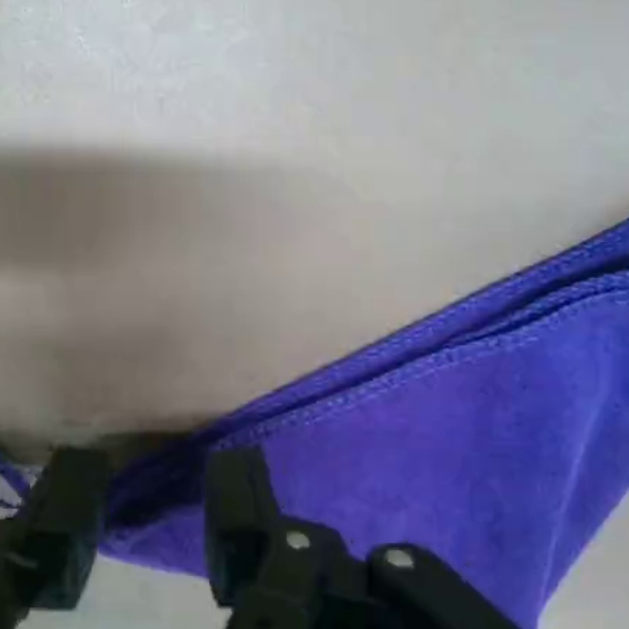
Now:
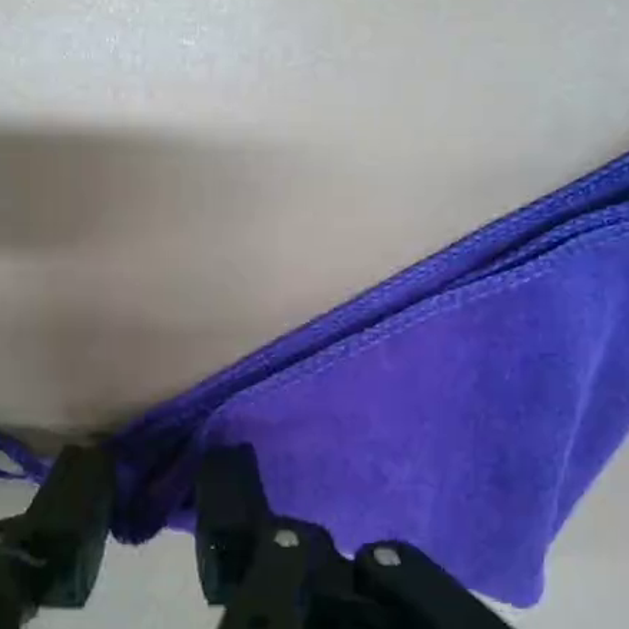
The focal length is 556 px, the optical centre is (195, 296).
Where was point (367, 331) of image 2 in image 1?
[365, 385]
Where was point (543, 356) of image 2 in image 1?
[537, 416]
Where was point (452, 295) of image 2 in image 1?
[448, 354]
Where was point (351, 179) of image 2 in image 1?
[352, 242]
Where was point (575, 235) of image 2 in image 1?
[568, 302]
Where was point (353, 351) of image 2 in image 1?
[350, 403]
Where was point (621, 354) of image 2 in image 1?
[616, 417]
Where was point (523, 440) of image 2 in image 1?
[517, 498]
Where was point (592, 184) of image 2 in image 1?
[586, 252]
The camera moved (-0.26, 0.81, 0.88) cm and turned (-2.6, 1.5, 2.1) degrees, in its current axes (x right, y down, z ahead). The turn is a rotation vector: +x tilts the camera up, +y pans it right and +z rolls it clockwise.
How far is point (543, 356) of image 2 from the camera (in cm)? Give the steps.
In image 1: (537, 416)
Lens distortion: small
With the camera's turn undone = (537, 416) rotated by (2.6, -1.5, -2.1) degrees = (518, 376)
Disparity in x = 518 − 543 = -25 px
Pixels from centre = 518 − 195 = 323 px
Depth = (focal length × move right − pixels from centre × move ahead) ÷ disparity = (556 × (-0.26) − 323 × 0.88) ÷ (-25) = (-144.56 − 284.24) ÷ (-25) = -428.8 ÷ (-25) = 17.2 cm
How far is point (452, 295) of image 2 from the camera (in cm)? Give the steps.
In image 1: (448, 354)
Lens distortion: small
With the camera's turn undone = (448, 354) rotated by (2.6, -1.5, -2.1) degrees = (431, 319)
Disparity in y = 319 − 295 = 24 px
Pixels from centre = 319 − 296 = 23 px
Depth = (focal length × move down − pixels from centre × move ahead) ÷ disparity = (556 × 0.81 − 23 × 0.88) ÷ 24 = (450.36 − 20.24) ÷ 24 = 430.12 ÷ 24 = 17.9 cm
